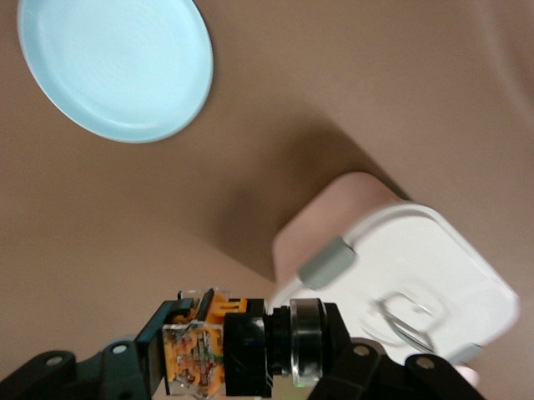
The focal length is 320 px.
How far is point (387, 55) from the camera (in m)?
0.39
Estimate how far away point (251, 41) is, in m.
0.36
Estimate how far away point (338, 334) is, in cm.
12.4
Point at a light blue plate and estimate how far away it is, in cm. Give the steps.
Position in the image: (125, 66)
Opposite edges: (31, 71), (212, 71)
Size in the image = 212 - 31 = 181 px
Actual size ≈ 18.4 cm
Distance = focal length · actual size / size in the image = 320 · 18.4 / 181 = 32.5 cm
